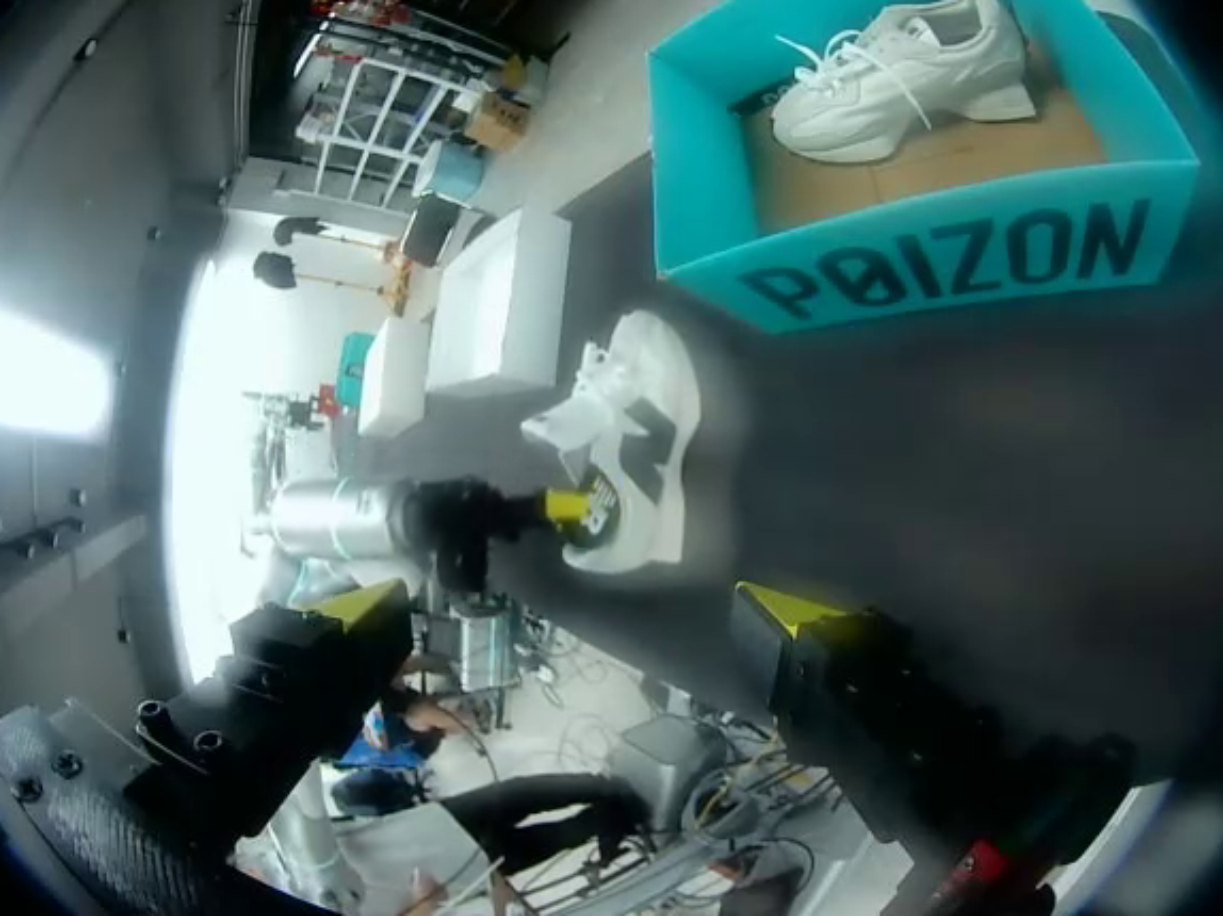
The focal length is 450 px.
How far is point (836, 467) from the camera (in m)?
0.34
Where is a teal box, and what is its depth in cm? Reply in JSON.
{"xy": [702, 64], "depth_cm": 34.8}
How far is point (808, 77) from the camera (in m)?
0.27
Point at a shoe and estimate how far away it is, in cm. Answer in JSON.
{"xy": [629, 412], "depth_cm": 45.5}
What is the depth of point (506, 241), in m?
0.75
